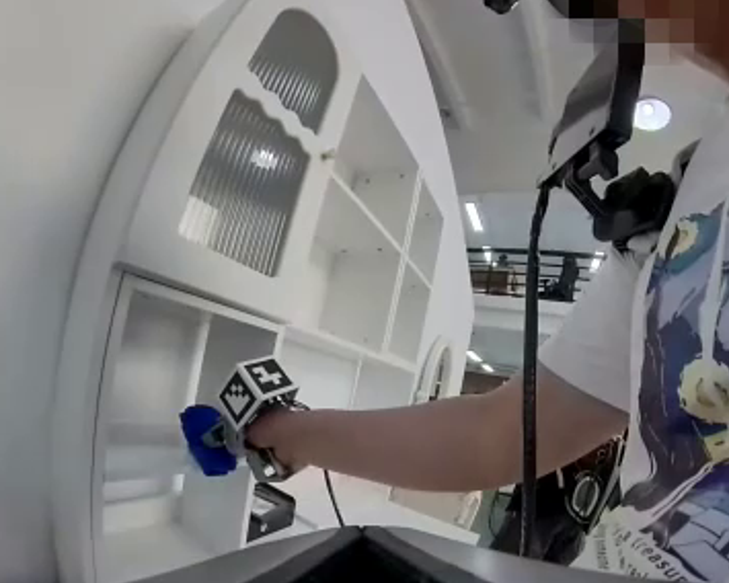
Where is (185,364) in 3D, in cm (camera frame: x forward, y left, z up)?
(61.5, 39.6, -14.4)

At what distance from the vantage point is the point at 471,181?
538.2 centimetres

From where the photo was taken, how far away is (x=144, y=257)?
326 millimetres

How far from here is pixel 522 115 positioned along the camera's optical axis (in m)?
4.594

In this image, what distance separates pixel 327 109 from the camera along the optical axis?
602mm

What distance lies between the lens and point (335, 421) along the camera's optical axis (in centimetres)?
33.6

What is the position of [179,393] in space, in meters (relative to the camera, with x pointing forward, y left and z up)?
(0.596, 0.411, -0.206)

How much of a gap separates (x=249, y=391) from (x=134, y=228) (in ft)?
0.773

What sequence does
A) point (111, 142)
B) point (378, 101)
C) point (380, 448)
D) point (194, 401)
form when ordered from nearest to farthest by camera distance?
point (380, 448) → point (111, 142) → point (194, 401) → point (378, 101)

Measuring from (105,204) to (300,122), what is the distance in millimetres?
345

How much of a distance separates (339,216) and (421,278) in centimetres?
41.6

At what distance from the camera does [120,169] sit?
0.356 m

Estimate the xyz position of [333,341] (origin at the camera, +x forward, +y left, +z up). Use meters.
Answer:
(0.664, 0.067, -0.108)

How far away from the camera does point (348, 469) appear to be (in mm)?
318

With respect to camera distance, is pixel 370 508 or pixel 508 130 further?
pixel 508 130

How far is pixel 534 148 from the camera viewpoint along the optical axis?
15.716ft

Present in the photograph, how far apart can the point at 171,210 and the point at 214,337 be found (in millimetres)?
344

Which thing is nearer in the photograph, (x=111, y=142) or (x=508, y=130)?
(x=111, y=142)

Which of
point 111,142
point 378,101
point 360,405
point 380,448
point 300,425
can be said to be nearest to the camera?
point 380,448

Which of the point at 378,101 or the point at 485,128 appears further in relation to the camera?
the point at 485,128

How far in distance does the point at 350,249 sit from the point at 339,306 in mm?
183

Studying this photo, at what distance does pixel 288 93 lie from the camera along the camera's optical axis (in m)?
0.515

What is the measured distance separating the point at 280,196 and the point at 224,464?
0.448 meters
